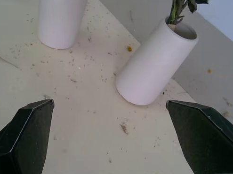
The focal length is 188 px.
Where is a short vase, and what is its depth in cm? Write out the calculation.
Position in the image: (61, 12)
Edge pixels: (39, 9), (83, 13)
Size in pixels = sqrt((83 - 39)**2 + (13 - 9)**2) = 44 px
Real size ~ 7.4 cm
Depth = focal length * real size / size in pixels = 188 * 7.4 / 44 = 31.6 cm
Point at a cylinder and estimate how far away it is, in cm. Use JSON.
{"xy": [155, 63], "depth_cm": 26.2}
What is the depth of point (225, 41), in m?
0.63
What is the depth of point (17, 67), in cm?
29.4
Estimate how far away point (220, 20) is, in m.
0.63
